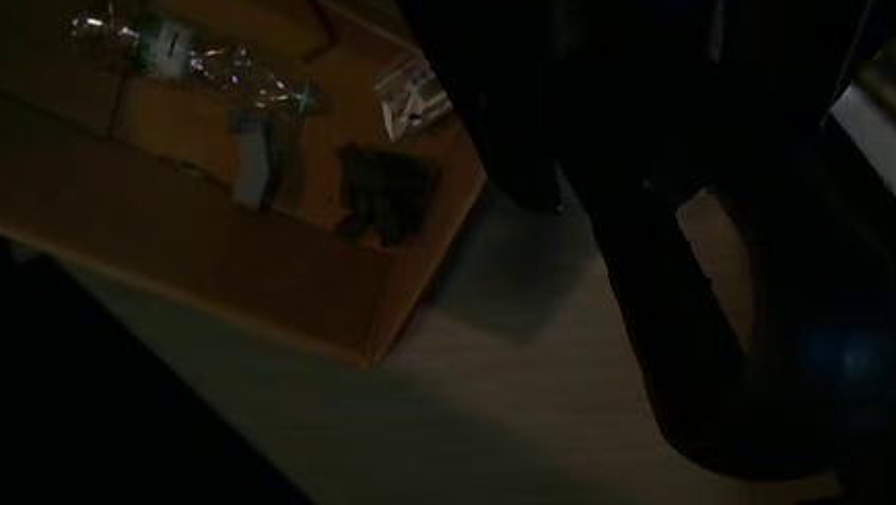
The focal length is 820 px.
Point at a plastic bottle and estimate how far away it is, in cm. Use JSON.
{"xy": [167, 48], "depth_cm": 65.5}
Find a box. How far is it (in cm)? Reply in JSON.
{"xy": [75, 161], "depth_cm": 67.3}
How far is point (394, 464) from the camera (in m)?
0.954
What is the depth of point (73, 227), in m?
0.634
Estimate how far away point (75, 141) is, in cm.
68.6
